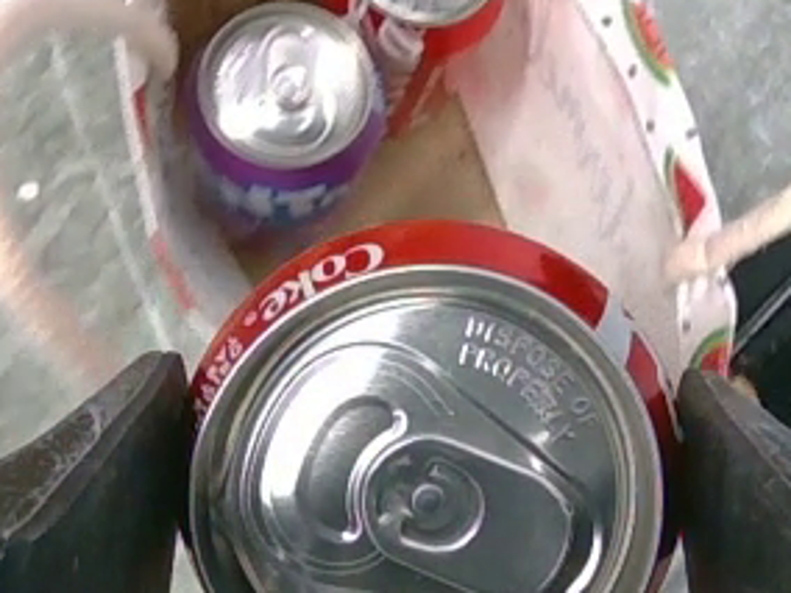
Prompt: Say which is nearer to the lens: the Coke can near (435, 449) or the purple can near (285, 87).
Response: the Coke can

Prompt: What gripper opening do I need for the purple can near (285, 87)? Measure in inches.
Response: 2.4 inches

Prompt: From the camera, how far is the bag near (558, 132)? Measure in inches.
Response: 15.9 inches

